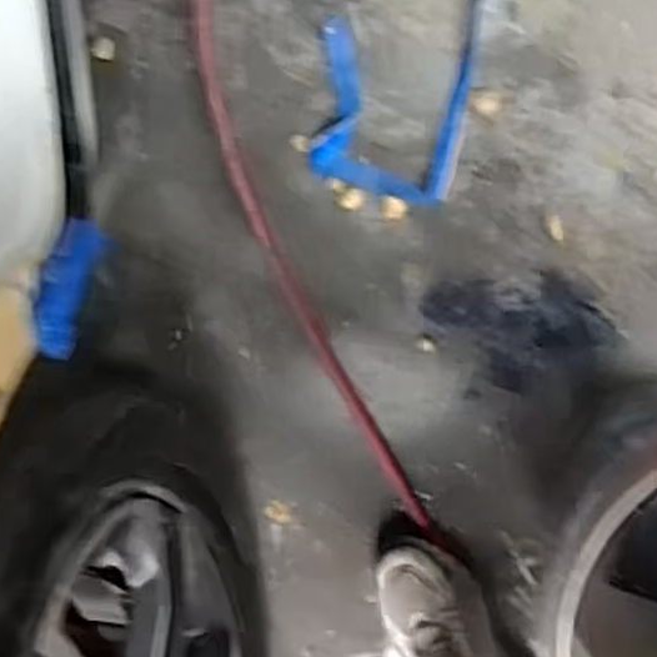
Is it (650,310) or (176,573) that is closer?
(176,573)

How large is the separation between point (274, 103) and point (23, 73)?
34.4cm

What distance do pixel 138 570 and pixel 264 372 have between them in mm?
310

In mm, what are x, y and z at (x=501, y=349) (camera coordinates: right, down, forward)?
(180, 21, 937)

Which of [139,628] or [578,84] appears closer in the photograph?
[139,628]

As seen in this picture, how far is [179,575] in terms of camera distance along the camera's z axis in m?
0.774

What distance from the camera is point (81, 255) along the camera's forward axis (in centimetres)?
60.2

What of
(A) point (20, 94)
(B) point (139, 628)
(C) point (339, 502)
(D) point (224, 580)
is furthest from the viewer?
(C) point (339, 502)

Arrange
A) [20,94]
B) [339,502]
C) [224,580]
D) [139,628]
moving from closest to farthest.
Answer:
[20,94], [139,628], [224,580], [339,502]

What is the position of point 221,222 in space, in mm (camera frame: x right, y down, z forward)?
(-115, -114, 971)

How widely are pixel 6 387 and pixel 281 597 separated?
581 millimetres

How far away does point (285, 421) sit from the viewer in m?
0.979

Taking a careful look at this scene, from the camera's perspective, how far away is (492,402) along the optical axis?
3.090 ft

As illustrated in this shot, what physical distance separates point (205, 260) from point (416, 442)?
29.7cm

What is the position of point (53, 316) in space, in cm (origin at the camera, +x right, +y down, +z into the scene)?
(-16.3, -0.8, 54.4)

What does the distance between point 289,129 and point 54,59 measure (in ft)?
1.068

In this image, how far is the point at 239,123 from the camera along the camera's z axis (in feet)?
3.116

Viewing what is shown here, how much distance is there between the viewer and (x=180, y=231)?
97.6 cm

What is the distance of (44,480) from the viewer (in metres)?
0.549

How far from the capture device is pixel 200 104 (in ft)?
3.176

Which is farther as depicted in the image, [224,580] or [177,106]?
[177,106]

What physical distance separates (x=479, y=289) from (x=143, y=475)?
0.404 meters

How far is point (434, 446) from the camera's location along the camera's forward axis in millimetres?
957
